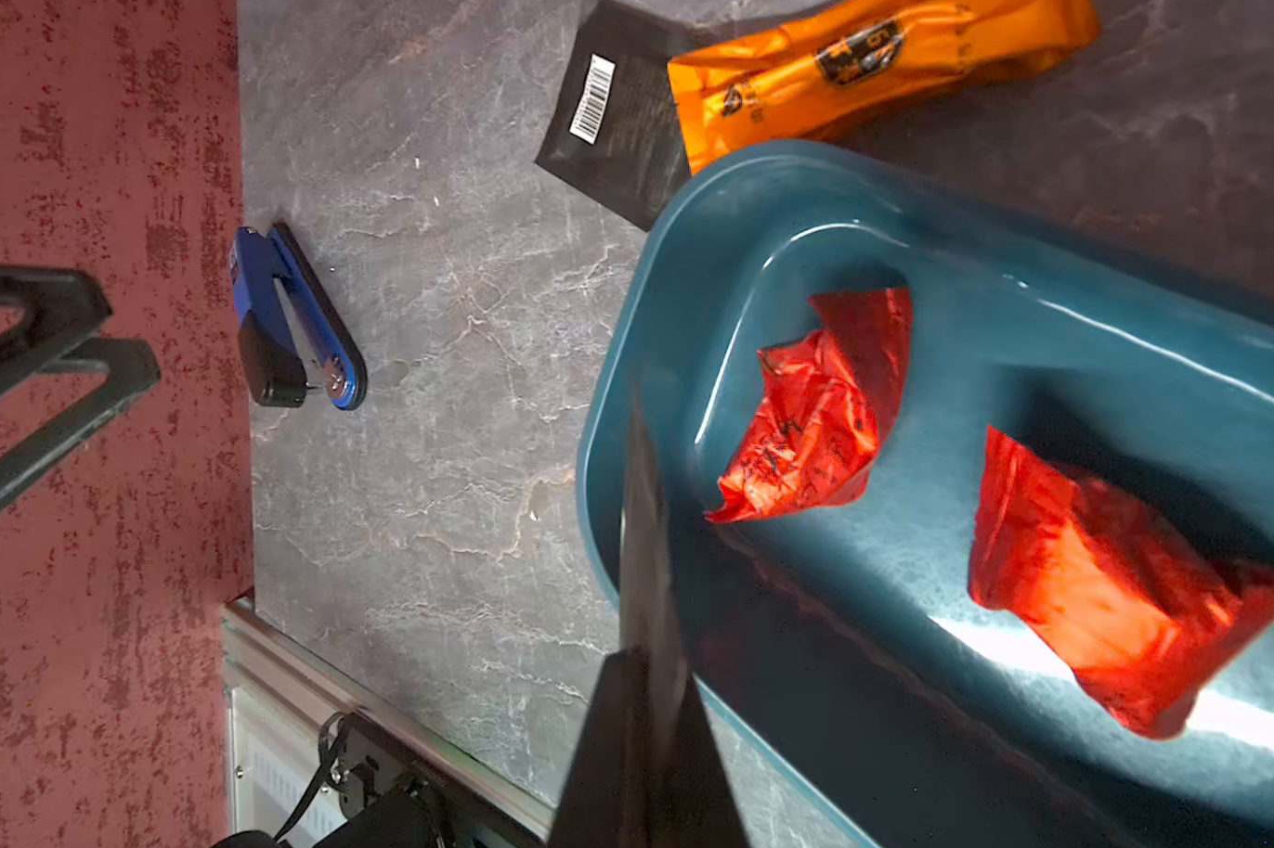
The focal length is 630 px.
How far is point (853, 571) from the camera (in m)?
0.243
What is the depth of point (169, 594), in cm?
56.0
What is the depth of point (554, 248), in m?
0.327
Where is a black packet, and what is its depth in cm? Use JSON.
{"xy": [616, 102], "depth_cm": 29.7}
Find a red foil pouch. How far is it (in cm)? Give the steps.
Pixel: (1086, 562)
Edges: (1067, 663), (1149, 506)
Apparent size = √((1149 - 1067)² + (663 - 506)²) = 177 px
Physical size ≈ 4.8 cm
Depth = focal length × physical size / apparent size = 630 × 4.8 / 177 = 17.1 cm
